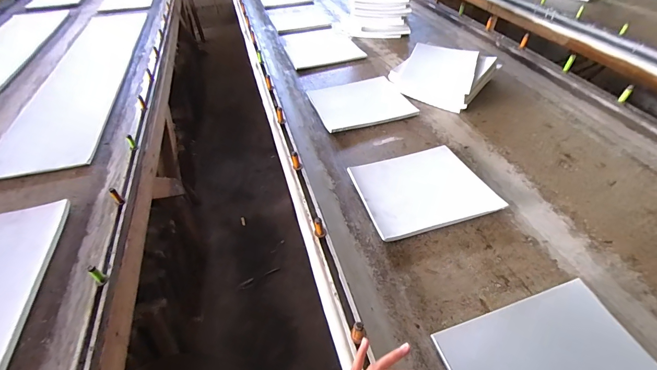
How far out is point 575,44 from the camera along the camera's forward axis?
49.09 inches

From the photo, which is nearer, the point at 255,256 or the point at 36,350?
the point at 36,350

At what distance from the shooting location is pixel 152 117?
1.012 m

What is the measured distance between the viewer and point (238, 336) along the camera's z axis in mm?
1298

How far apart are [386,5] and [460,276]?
1049 mm

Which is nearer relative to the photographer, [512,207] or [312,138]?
[512,207]

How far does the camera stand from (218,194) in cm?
177.6

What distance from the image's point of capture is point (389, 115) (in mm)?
865

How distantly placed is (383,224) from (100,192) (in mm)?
722

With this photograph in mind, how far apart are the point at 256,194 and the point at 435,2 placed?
135.0 centimetres

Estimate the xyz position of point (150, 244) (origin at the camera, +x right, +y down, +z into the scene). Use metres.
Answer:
(-0.607, 0.204, 1.034)

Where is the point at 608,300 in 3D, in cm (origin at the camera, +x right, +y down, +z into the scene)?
(45.6, 18.8, 49.3)

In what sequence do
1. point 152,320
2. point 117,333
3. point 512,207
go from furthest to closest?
1. point 152,320
2. point 512,207
3. point 117,333

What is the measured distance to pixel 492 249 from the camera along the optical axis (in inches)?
22.36

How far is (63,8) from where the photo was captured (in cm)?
188.2

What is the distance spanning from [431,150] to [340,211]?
0.943 ft

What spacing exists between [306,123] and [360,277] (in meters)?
0.487

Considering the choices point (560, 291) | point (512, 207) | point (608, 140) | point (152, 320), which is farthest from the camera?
point (152, 320)

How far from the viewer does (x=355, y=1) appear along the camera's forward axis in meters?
1.147

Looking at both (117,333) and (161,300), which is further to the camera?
(161,300)

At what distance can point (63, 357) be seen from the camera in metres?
0.509

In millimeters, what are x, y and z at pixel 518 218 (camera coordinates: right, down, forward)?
(386, 68, 614)

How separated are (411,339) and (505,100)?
0.778 m
